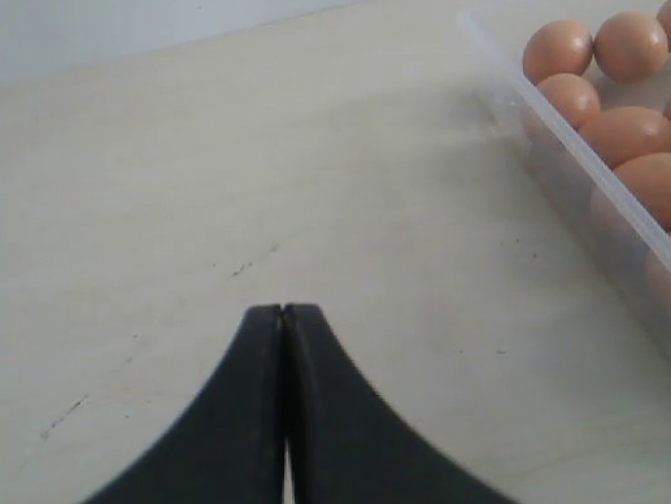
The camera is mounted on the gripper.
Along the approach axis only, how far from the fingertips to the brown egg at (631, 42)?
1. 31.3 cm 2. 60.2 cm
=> 1
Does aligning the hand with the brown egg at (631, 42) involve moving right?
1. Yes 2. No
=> 1
